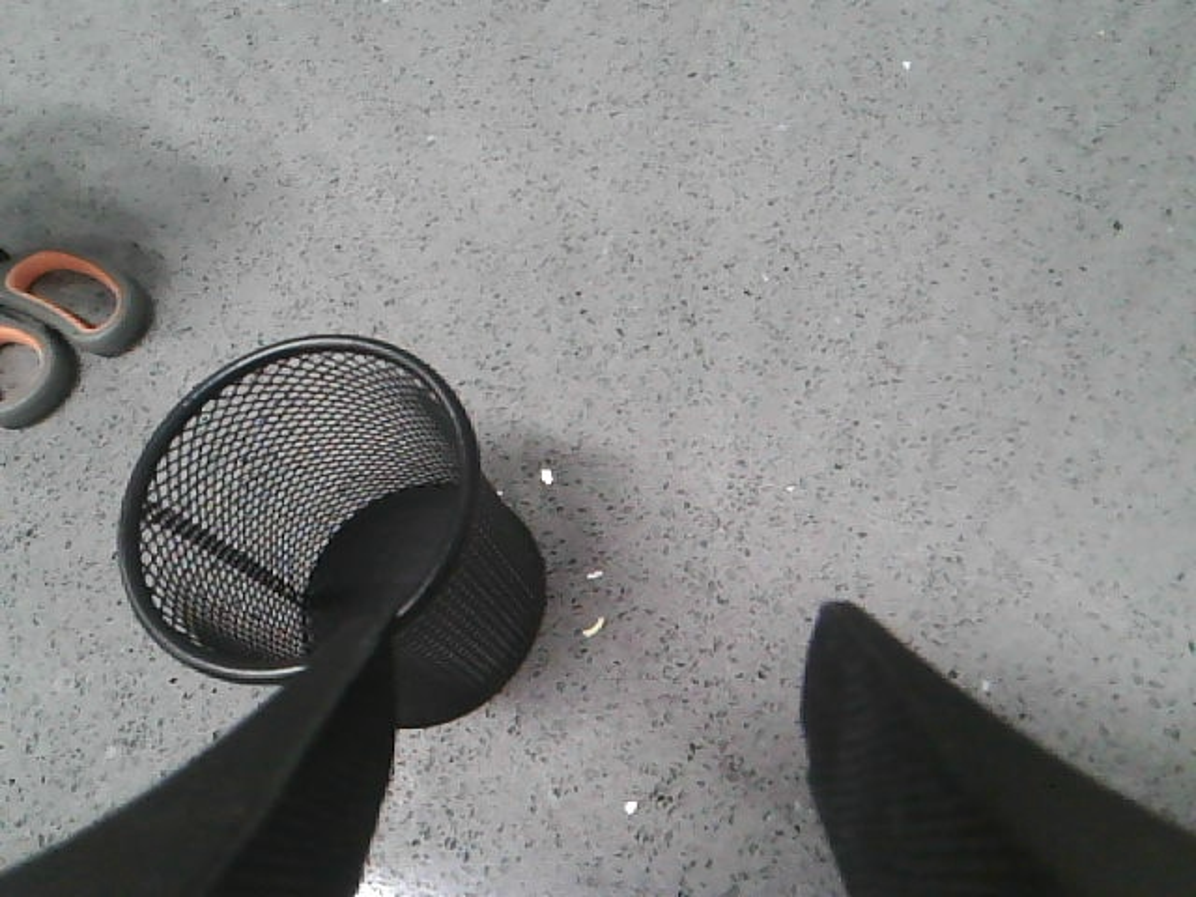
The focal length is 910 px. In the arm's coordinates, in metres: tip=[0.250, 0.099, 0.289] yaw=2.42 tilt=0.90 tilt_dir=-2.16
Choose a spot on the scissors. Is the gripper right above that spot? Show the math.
Scissors: pixel (34, 322)
Where the gripper would land: (712, 837)
Error right in the picture ≈ -0.260 m
Error up in the picture ≈ 0.205 m
Picture right, in the arm's axes = (cos(yaw), sin(yaw)) = (cos(2.42), sin(2.42)) = (-0.751, 0.661)
Picture up, in the arm's axes = (-sin(yaw), cos(yaw)) = (-0.661, -0.751)
Move = error right × picture right + error up × picture up = -0.260 × (-0.751, 0.661) + 0.205 × (-0.661, -0.751) = (0.060, -0.326) m
Target = tip + move = (0.250, 0.099) + (0.060, -0.326) = (0.310, -0.227) m
Distance to move = √(0.060² + (-0.326)²) = 0.331 m
Lined up (within 0.02 m)? 0.331 ≥ 0.02, so no
